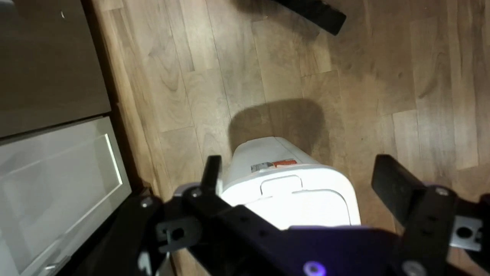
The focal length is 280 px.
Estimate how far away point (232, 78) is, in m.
1.127
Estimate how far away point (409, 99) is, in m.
1.157
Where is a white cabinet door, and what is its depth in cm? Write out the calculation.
Location: (65, 184)
Endpoints: (65, 127), (65, 262)
Size in the image = 262 - 127 = 135 px
Real size ≈ 34.0 cm
Distance from the camera = focal length * real size / size in the image = 280 * 34.0 / 135 = 70.5 cm
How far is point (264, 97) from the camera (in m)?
1.142
